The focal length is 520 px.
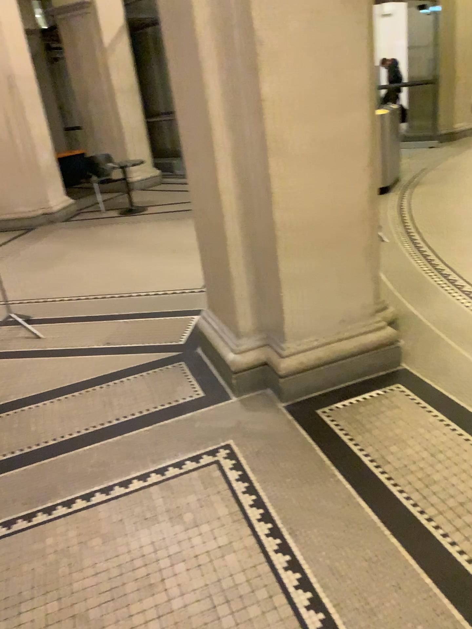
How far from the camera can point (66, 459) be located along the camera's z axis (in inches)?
97.6

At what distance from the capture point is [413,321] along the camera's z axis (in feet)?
10.8

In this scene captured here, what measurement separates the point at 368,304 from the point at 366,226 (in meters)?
0.44

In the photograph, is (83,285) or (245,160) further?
(83,285)

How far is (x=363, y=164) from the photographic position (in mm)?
2467

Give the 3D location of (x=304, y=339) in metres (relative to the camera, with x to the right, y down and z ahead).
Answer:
(0.36, 0.16, 2.69)

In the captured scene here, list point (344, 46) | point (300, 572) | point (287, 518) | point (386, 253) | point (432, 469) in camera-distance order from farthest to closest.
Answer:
1. point (386, 253)
2. point (344, 46)
3. point (432, 469)
4. point (287, 518)
5. point (300, 572)

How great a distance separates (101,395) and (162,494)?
3.23 ft

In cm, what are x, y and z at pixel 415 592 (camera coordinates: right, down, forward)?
(56, 88, 161)

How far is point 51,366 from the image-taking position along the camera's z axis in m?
3.42

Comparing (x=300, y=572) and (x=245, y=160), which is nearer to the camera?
(x=300, y=572)

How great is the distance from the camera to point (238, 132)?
2393 millimetres

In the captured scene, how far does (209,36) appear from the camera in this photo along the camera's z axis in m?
2.30

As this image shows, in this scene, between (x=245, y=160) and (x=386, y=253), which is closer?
(x=245, y=160)

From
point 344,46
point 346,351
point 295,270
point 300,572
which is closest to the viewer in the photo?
point 300,572

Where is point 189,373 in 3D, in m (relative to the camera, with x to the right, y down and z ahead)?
(-0.27, 0.39, 3.09)

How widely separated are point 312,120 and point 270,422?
4.64 ft

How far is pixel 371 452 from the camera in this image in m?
2.24

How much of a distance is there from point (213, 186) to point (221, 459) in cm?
132

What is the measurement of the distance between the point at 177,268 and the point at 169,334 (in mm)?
1460

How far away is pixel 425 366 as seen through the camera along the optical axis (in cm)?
279

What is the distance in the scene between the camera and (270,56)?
2164mm

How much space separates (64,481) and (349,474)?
4.08 feet
